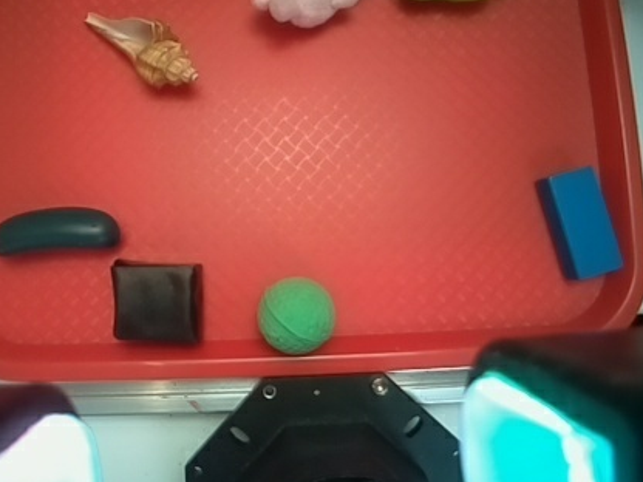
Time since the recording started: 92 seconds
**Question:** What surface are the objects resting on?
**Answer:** A red textured tray

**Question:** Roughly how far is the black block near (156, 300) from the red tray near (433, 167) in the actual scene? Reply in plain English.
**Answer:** Roughly 171 millimetres.

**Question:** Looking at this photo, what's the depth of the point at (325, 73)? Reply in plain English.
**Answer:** 296 millimetres from the camera.

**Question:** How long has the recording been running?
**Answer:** 92 seconds

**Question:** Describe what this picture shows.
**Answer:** A robot gripper's camera looks down at a red tray holding scattered small objects, including a tan seashell, a green ball, a blue block, a black square item and a dark rounded object.

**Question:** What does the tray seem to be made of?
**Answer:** Red plastic

